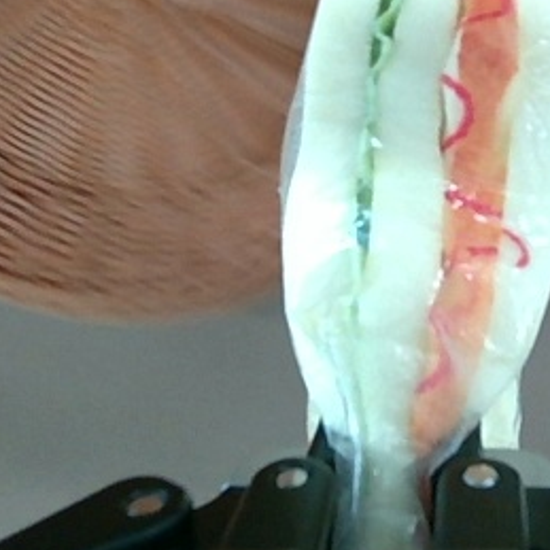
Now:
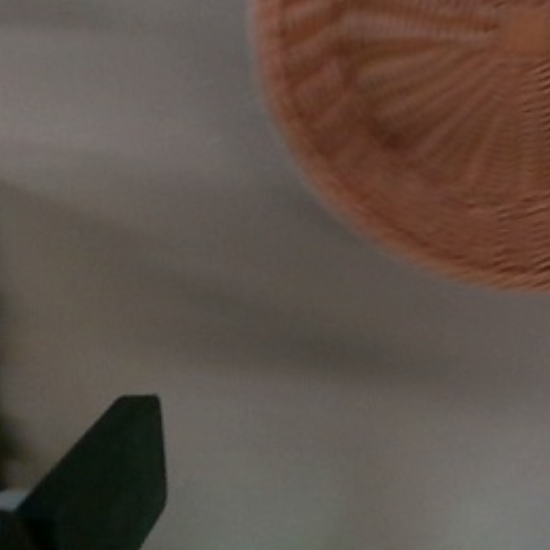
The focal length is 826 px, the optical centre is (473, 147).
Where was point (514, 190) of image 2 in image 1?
[104, 176]
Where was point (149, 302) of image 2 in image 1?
out of view
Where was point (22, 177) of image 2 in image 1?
out of view
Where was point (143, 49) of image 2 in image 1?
out of view
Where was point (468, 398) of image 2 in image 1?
[70, 453]
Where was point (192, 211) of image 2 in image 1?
out of view
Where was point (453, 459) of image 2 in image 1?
hidden
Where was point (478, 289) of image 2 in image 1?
[76, 309]
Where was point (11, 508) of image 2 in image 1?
on the gripper
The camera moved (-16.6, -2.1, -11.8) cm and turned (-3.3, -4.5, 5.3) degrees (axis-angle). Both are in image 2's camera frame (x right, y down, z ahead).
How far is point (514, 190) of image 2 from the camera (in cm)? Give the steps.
In image 1: (104, 176)
Lens distortion: small
Corrected for the turn = (104, 176) rotated by (3.3, 4.5, -5.3) degrees = (182, 158)
Shift in x = 182 - 514 = -332 px
Pixels from centre = 182 - 473 = -291 px
Depth = (focal length * move right - pixels from centre * move ahead) / shift = (826 * (-16.6) - (-291) * (-11.8)) / (-332) = (-13711.6 - 3433.8) / (-332) = -17145.4 / (-332) = 51.6 cm
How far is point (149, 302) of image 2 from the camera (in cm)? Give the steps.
In image 1: out of view, so can't triangulate
Estimated depth ~ 58.5 cm
